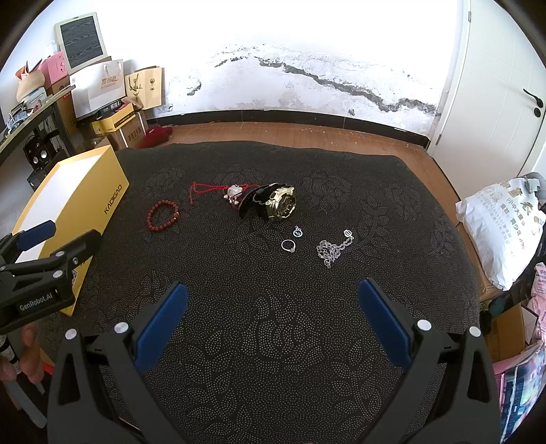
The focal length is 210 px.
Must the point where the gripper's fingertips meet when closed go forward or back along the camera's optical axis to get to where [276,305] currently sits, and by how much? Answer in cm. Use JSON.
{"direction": "forward", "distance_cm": 11.0}

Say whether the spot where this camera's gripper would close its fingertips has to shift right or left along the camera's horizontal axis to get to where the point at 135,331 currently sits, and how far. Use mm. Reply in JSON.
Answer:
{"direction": "left", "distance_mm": 56}

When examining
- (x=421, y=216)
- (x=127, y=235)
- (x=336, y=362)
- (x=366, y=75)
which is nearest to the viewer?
(x=336, y=362)

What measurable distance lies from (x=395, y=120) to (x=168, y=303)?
183.3 cm

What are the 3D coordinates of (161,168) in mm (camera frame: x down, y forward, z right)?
(-124, 411, -253)

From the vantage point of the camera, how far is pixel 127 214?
0.326 meters

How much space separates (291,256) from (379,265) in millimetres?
129

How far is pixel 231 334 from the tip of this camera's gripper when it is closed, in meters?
0.134

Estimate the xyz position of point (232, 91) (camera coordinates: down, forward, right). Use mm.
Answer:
(-990, 1319, -313)

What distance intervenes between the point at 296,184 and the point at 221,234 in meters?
0.162

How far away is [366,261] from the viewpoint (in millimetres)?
276

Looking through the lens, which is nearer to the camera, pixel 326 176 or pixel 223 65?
pixel 326 176

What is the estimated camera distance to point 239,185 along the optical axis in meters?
0.349

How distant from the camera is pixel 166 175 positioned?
391 mm

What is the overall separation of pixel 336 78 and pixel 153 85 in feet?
4.457

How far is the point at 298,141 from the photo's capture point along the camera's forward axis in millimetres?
1319

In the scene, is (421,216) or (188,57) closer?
(421,216)

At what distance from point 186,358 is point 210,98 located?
1.675m

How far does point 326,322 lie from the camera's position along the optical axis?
22.5 cm

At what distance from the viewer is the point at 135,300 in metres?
0.231

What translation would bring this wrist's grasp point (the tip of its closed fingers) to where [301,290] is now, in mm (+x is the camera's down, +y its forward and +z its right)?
(46, 123, 32)

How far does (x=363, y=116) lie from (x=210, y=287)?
5.378ft

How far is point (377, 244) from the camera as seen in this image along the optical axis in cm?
29.3

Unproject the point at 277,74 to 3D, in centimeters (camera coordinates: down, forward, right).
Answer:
(-105.5, 120.1, 2.3)

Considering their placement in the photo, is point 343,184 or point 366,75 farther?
point 366,75

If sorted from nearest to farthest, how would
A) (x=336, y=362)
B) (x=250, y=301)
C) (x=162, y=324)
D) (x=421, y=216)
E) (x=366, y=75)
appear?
(x=162, y=324)
(x=336, y=362)
(x=250, y=301)
(x=421, y=216)
(x=366, y=75)

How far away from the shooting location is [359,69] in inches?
42.72
